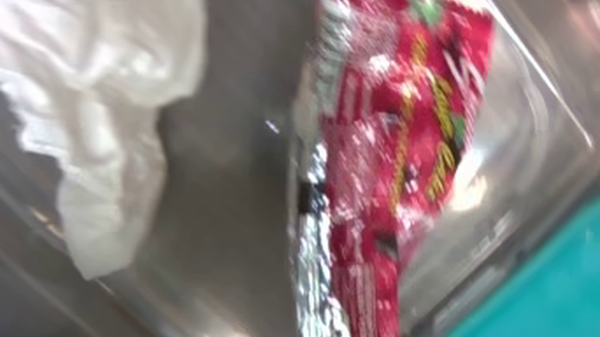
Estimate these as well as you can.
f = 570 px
depth of the spot at (251, 304) ... 19.9 centimeters
nearer of the spot at (472, 334) and the spot at (307, 125) ... the spot at (307, 125)
the spot at (311, 197) distance to camera ... 16.1 centimeters
the spot at (242, 220) depth estimate ... 19.6 centimeters
the spot at (292, 211) vs the spot at (35, 44) closest ... the spot at (35, 44)
